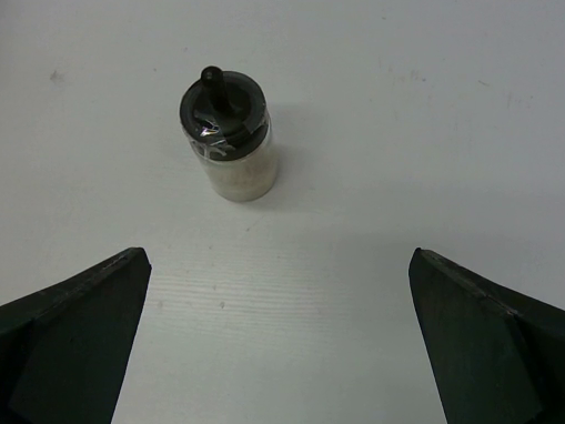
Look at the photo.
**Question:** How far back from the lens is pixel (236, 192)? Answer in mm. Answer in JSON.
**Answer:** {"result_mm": 373}

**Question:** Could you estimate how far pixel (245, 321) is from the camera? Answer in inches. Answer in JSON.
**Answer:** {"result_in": 14.2}

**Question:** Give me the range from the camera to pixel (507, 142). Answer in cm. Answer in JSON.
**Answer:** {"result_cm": 39.7}

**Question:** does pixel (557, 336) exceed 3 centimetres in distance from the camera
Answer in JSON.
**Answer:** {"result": true}

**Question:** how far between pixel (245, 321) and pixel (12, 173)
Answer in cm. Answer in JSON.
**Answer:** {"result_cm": 27.1}

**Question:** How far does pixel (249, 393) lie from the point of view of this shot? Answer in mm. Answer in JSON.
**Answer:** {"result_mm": 343}

